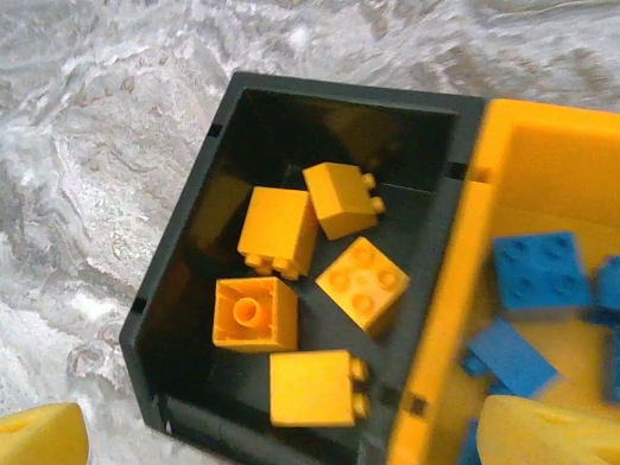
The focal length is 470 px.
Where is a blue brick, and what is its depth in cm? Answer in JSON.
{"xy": [541, 276], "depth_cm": 19.0}
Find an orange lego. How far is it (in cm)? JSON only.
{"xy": [279, 234], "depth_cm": 24.3}
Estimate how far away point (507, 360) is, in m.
0.191
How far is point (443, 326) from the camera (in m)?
0.161
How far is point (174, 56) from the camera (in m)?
0.362
